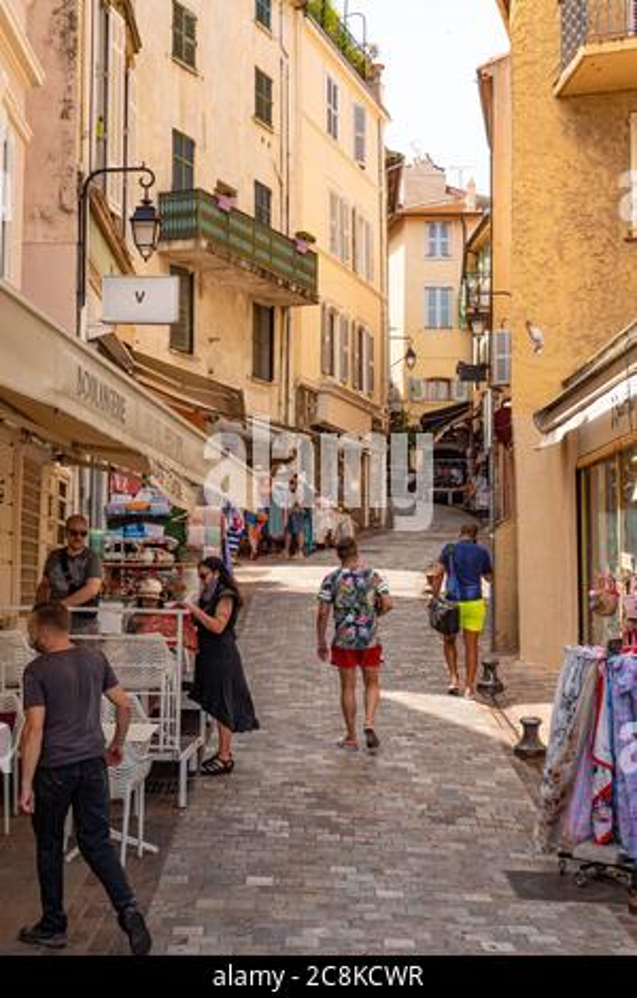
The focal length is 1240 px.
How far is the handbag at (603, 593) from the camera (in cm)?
759.4
